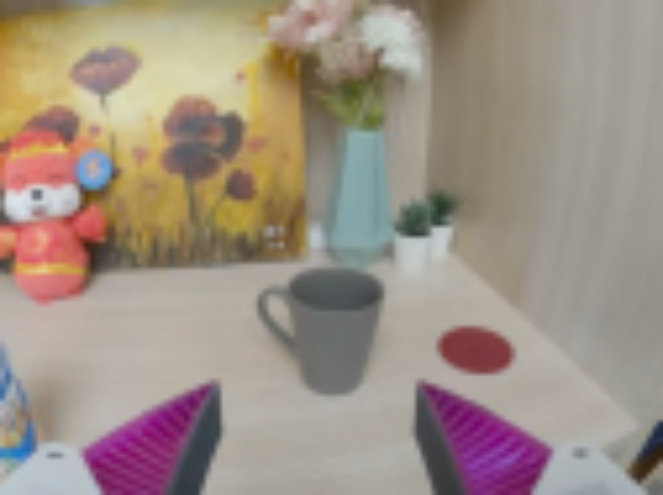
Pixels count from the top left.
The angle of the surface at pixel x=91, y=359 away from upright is 90 deg.
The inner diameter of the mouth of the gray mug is 81 mm.
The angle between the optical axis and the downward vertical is 66 deg.
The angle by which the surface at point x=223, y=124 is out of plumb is 12 deg.
